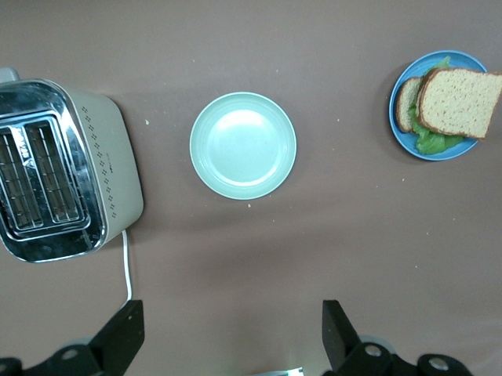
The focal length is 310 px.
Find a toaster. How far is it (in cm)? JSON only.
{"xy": [70, 189], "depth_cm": 41.7}
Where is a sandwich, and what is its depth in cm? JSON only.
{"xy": [447, 106], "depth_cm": 52.4}
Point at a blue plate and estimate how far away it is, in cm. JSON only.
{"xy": [459, 59], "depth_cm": 56.5}
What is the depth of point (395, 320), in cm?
67.0
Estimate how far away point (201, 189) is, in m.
0.607
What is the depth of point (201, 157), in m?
0.581
